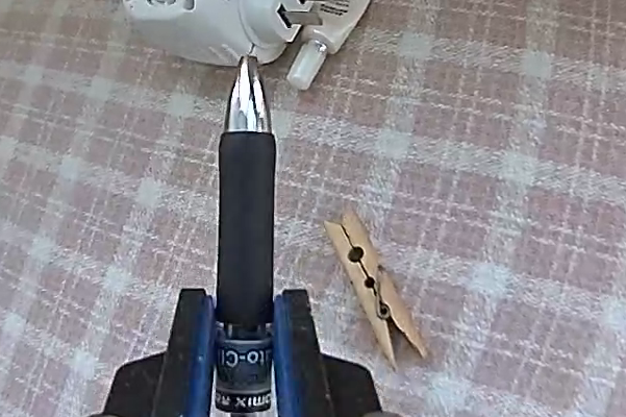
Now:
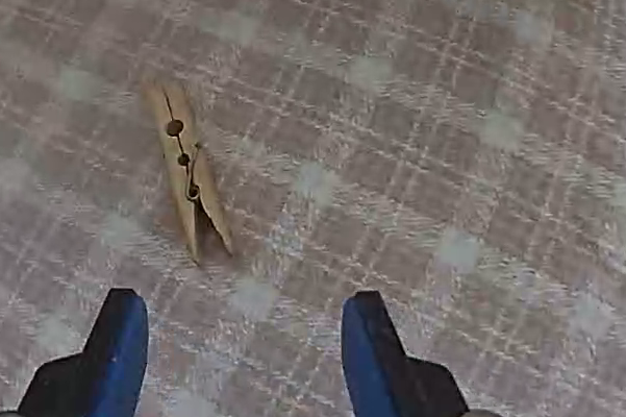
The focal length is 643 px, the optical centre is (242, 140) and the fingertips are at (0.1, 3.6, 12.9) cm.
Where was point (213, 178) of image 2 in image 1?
[398, 292]
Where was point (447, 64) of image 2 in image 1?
[586, 142]
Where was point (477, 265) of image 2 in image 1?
out of view
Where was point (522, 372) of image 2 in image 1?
out of view
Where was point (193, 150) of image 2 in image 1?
[376, 272]
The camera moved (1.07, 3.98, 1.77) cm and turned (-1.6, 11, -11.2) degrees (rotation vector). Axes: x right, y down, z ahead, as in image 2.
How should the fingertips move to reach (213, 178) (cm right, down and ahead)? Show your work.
In image 1: (398, 292)
Lens distortion: too large to triangulate
Depth ≈ 20.5 cm
Right of the camera = (x - centre x) · depth / focal length = (213 - 242) · 20.5 / 643 = -0.9 cm
Down from the camera = (y - centre y) · depth / focal length = (178 - 140) · 20.5 / 643 = 1.2 cm
From the fingertips = (right, down, depth) - fingertips = (-0.9, 1.2, 20.5) - (0.1, 3.6, 12.9) = (-1.0, -2.4, 7.6) cm
Between the fingers? no
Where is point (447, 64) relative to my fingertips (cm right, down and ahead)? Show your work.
In image 1: (586, 142)
Lens distortion: too large to triangulate
Depth ≈ 20.6 cm
Right of the camera ≈ 6.8 cm
Down from the camera ≈ -2.5 cm
From the fingertips = (right, down, depth) - fingertips = (6.8, -2.5, 20.6) - (0.1, 3.6, 12.9) = (6.7, -6.1, 7.7) cm
Between the fingers? no
